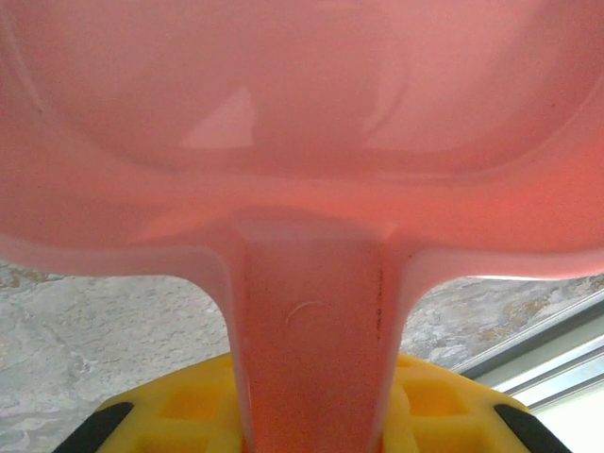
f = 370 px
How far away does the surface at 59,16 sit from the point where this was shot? 7.2cm
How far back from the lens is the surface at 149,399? 6.4cm
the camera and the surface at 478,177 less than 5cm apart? no
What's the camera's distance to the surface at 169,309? 17.5cm
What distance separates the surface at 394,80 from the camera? 7.6cm
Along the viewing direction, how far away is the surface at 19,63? 7.3cm
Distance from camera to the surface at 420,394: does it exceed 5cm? yes
